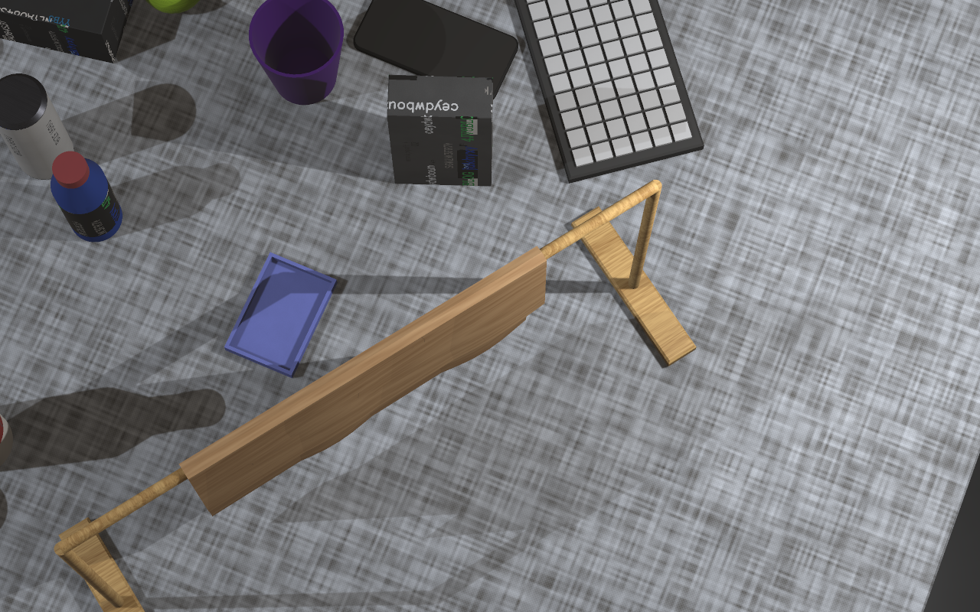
[request] Depth to the spot at (579, 61), please. A rough figure will do.
[reply] 2.0 metres
[request] quick q: the spot at (143, 214) under 3 metres from the cam? Answer yes or no.
[reply] Yes
[request] how far away is the tray @ (281, 314) from the camera in this shot
A rough figure will do.
[reply] 1.9 metres
[request] How far is the spot at (758, 357) from me, looking through this camera? A rough figure will do.
[reply] 1.9 metres
[request] What's the distance to the bottle @ (85, 197) from the camera position? A rough figure will do.
[reply] 1.9 metres
[request] The cup @ (298, 47) to the spot at (639, 5), how far? A rough figure will do.
[reply] 0.3 metres
